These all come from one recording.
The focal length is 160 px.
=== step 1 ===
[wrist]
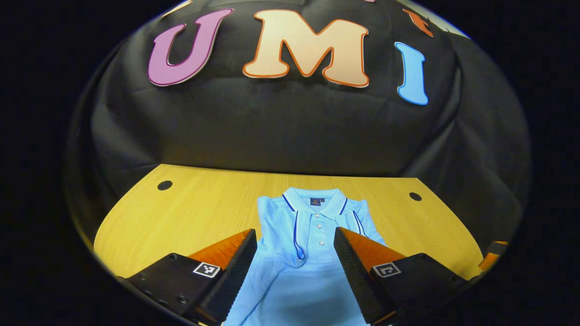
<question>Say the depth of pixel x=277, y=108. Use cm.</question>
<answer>approximately 38.9 cm</answer>
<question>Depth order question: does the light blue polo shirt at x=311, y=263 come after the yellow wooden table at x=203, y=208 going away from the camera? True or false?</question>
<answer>false</answer>
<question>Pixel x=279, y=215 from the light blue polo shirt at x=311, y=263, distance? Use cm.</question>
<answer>approximately 13.6 cm</answer>
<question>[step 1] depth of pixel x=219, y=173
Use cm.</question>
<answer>approximately 47.4 cm</answer>
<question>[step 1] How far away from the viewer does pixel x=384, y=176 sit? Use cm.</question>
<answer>approximately 53.3 cm</answer>
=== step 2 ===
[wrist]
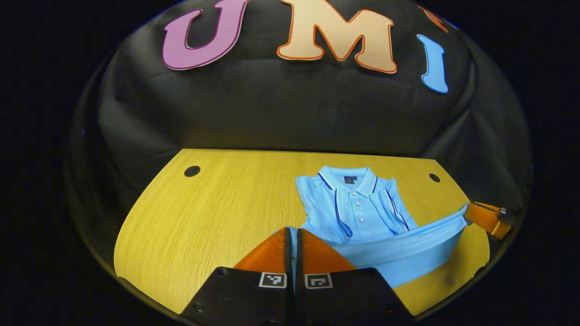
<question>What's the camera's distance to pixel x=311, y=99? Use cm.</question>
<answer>approximately 38.7 cm</answer>
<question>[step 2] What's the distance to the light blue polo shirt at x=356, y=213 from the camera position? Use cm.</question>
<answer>approximately 29.6 cm</answer>
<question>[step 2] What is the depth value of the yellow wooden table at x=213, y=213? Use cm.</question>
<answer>approximately 29.5 cm</answer>
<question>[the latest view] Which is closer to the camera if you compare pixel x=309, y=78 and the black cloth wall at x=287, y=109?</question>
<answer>pixel x=309, y=78</answer>
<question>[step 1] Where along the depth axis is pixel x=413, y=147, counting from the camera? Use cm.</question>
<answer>approximately 46.0 cm</answer>
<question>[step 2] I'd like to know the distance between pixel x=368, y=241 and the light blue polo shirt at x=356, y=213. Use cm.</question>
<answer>approximately 7.6 cm</answer>
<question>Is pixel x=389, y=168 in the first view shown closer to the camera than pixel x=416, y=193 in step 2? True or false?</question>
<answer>false</answer>
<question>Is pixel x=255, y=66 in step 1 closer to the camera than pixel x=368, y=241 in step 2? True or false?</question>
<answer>false</answer>
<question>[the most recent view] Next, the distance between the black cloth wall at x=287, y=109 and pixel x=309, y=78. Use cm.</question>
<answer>approximately 11.6 cm</answer>
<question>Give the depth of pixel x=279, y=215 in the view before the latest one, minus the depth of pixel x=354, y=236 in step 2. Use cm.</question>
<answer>7.3 cm</answer>
